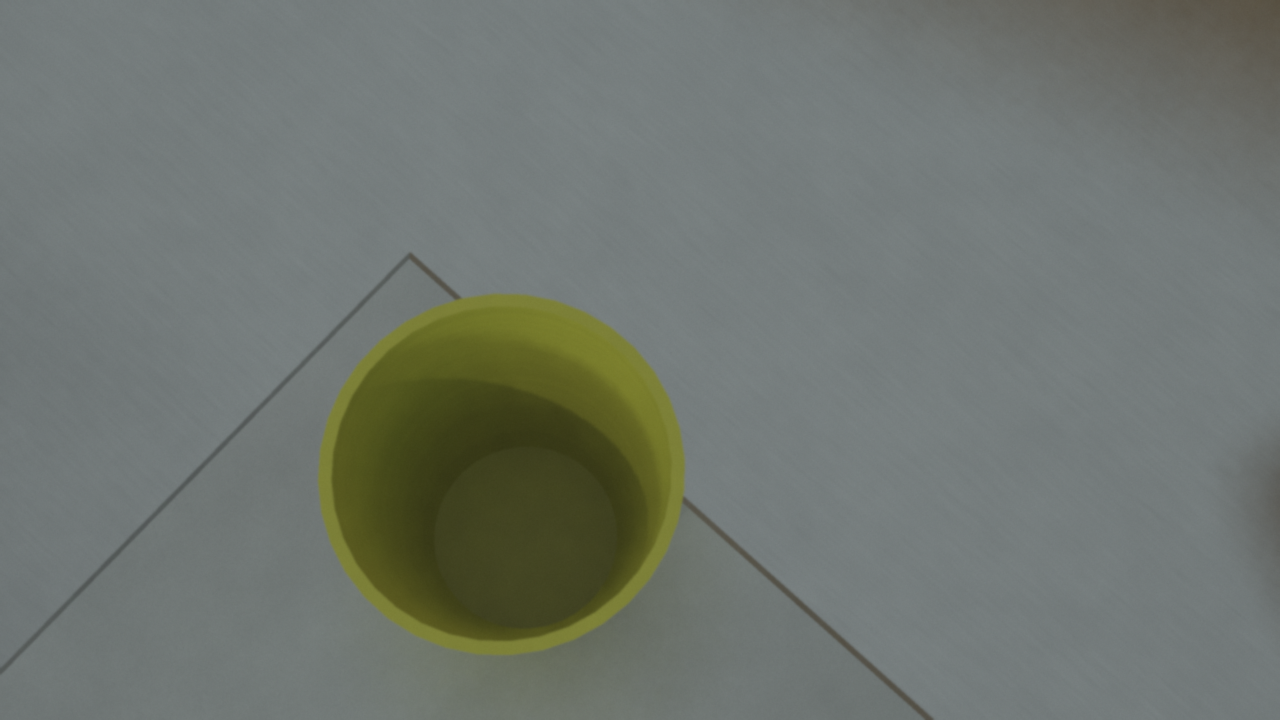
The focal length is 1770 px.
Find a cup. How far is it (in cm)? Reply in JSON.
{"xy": [501, 474], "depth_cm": 49.5}
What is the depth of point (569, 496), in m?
0.49
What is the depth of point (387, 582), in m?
0.40
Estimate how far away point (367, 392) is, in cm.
40.2
